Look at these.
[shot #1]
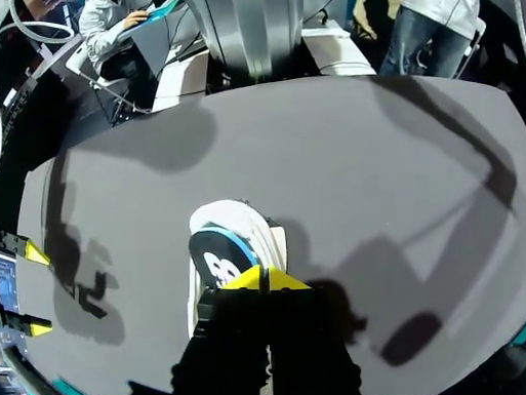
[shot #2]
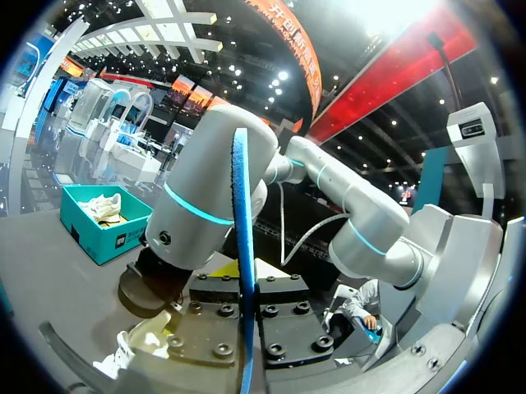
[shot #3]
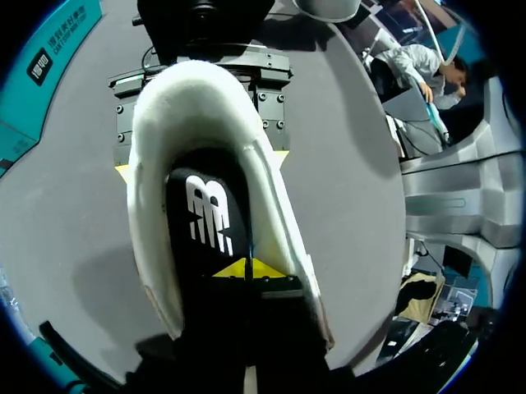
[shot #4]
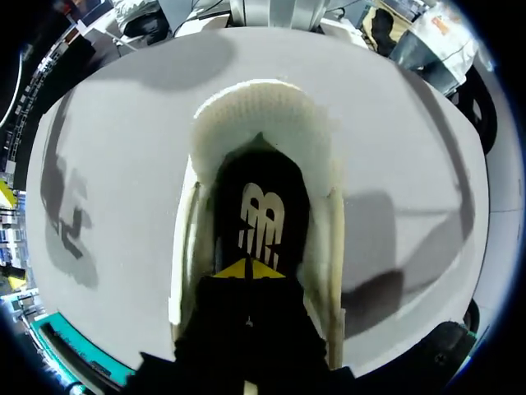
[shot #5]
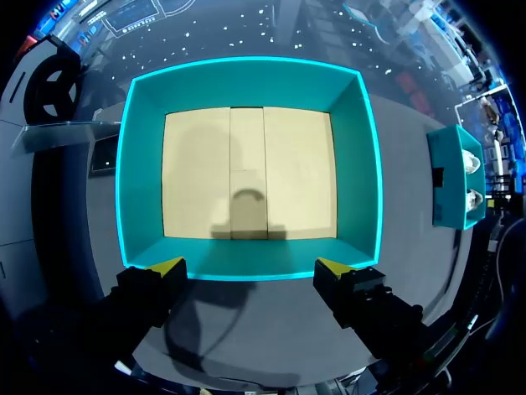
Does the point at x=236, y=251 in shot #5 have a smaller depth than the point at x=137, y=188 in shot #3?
No

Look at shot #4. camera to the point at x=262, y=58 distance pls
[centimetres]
16.7 cm

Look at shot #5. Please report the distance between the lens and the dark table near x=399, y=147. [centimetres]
35.3 cm

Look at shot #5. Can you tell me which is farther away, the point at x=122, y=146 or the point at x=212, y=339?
The point at x=212, y=339

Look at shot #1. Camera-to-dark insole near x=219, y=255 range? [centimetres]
14.8 cm

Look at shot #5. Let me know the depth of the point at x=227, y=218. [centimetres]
32.8 cm

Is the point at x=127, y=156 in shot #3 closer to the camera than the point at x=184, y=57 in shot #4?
Yes

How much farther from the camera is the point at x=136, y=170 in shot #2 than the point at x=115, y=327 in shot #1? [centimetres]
341.3 cm

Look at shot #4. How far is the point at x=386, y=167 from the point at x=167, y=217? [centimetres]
24.3 cm

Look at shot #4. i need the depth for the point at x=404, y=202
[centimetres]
15.4 cm

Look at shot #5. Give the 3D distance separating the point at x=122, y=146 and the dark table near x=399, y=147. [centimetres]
58.8 cm

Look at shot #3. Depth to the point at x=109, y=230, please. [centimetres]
12.4 cm

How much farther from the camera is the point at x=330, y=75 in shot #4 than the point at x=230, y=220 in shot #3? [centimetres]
5.1 cm

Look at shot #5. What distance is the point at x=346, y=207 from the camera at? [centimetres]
30.3 cm

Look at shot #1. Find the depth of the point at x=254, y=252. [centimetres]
14.2 cm

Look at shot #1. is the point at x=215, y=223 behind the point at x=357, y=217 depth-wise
No

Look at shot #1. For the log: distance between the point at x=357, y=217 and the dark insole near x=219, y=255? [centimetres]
18.6 cm

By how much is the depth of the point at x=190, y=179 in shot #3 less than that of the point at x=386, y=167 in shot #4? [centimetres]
5.0 cm

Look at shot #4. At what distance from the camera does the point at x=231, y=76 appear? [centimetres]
16.5 cm

